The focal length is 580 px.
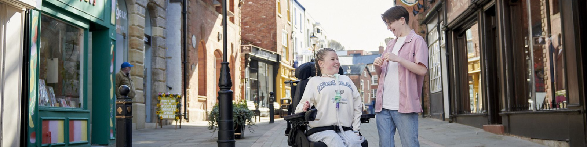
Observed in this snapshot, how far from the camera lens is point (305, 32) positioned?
50.5 meters

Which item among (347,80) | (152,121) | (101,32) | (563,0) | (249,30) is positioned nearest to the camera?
(347,80)

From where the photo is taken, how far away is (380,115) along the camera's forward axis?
175 inches

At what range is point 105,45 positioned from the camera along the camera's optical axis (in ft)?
32.5

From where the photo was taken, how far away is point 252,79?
108 ft

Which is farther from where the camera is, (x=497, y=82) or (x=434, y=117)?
(x=434, y=117)

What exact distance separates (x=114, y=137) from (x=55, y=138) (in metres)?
2.04

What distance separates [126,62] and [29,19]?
494 cm

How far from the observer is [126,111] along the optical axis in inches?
241

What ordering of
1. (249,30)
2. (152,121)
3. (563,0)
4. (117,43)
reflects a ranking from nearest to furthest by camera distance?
(563,0)
(117,43)
(152,121)
(249,30)

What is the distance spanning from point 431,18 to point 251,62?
1673 centimetres

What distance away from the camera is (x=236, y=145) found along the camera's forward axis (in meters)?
10.2

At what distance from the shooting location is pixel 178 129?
15422 millimetres

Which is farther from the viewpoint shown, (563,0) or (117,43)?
(117,43)

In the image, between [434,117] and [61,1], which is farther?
[434,117]

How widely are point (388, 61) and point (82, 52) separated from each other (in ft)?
21.1

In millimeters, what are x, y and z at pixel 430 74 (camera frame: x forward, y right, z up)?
(18828, 4402, -18)

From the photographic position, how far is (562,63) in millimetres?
7727

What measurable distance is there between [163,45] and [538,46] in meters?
11.4

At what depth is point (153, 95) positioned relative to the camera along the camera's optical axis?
16984 mm

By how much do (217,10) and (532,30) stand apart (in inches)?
641

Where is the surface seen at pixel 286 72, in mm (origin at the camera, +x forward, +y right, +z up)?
(39500, -483, 62)

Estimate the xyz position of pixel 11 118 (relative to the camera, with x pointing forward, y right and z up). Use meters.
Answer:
(7.30, -3.52, -0.56)
